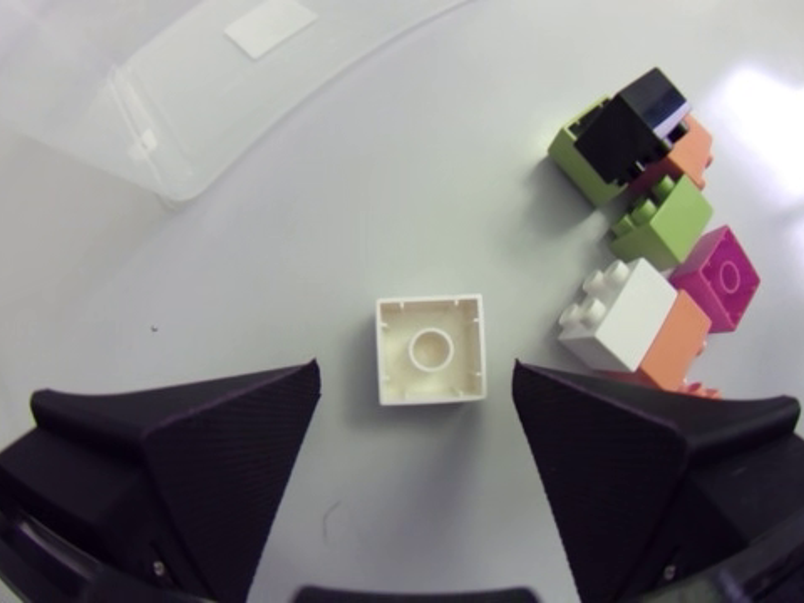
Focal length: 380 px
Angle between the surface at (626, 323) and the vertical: 90 deg
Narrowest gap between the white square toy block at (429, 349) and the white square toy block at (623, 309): 1.2 in
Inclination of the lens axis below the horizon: 84 deg
